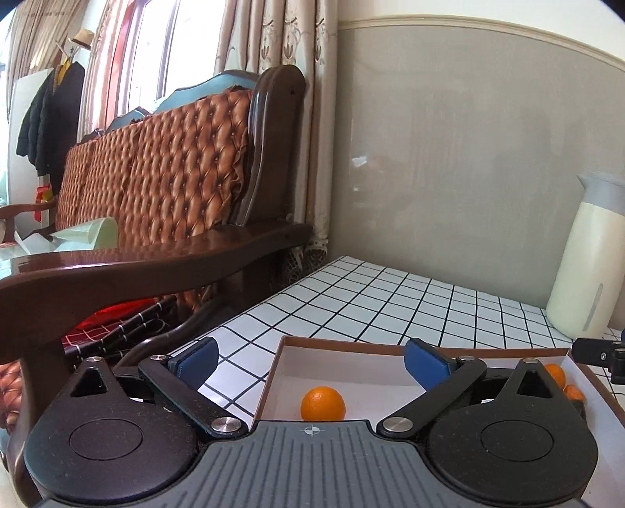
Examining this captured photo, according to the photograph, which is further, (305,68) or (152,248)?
(305,68)

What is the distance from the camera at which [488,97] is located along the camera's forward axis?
41.3 centimetres

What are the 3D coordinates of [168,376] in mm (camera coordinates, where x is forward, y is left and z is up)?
(79, 45, -33)

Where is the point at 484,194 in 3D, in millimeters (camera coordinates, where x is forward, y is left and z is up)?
(477, -328, 144)

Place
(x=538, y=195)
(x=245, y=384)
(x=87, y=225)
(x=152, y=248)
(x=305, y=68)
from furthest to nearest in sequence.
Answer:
(x=87, y=225) > (x=305, y=68) > (x=538, y=195) > (x=152, y=248) > (x=245, y=384)

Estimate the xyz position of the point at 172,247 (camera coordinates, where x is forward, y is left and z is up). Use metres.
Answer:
(0.375, 0.195, 0.031)

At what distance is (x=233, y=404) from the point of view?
22.5 cm

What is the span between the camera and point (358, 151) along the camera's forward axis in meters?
0.585

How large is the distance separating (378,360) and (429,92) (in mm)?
519

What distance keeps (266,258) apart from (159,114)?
548 mm

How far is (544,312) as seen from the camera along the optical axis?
411mm

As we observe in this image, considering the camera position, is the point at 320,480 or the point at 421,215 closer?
the point at 320,480

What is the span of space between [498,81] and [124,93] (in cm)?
188.6

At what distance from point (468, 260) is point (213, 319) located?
496 mm

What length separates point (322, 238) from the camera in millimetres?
647

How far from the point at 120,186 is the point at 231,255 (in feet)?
2.074

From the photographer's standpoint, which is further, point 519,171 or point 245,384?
point 519,171

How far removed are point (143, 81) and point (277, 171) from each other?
154.3 centimetres

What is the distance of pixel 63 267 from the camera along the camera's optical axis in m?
0.205

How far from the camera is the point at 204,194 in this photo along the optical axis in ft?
1.743

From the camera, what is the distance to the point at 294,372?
255 mm

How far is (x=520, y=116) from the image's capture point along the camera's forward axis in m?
0.391

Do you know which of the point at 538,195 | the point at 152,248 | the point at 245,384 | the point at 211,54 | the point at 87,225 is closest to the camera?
the point at 245,384
